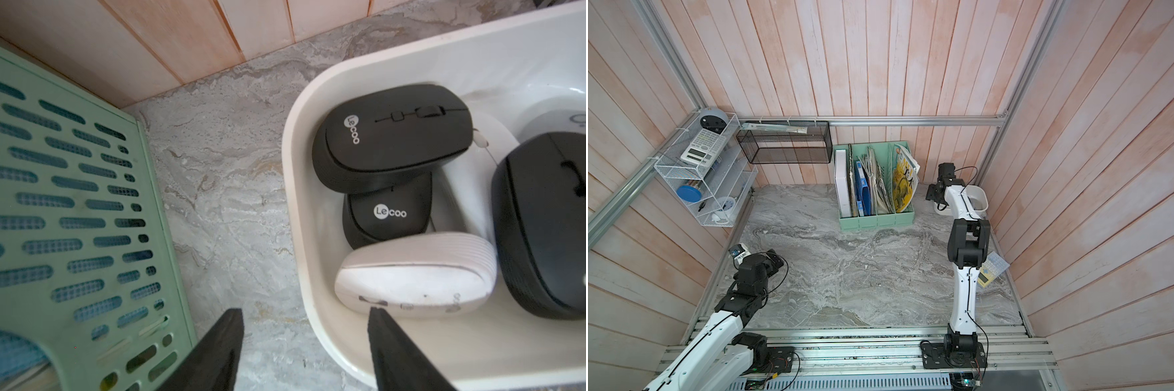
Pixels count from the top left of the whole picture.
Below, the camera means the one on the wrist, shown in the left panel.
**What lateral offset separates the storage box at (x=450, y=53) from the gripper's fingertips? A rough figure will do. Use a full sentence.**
The left/right displacement of the storage box at (x=450, y=53) relative to the tool tip is 8 centimeters right.

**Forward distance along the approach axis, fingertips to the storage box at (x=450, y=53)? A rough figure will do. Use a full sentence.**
The forward distance from the fingertips along the tool axis to the storage box at (x=450, y=53) is 9 centimeters.

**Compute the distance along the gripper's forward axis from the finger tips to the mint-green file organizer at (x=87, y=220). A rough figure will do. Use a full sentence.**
For the fingertips to be even with the mint-green file organizer at (x=87, y=220), the arm must advance 5 centimeters.

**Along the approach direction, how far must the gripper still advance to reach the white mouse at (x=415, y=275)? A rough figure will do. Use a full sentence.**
The approach depth from the fingertips to the white mouse at (x=415, y=275) is about 3 centimeters.

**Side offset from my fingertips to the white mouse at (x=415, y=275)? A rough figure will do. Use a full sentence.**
For the fingers to line up with the white mouse at (x=415, y=275), the hand should shift 5 centimeters right.

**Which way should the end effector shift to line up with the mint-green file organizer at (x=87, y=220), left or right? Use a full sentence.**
With the gripper as reference, the mint-green file organizer at (x=87, y=220) sits to the left.

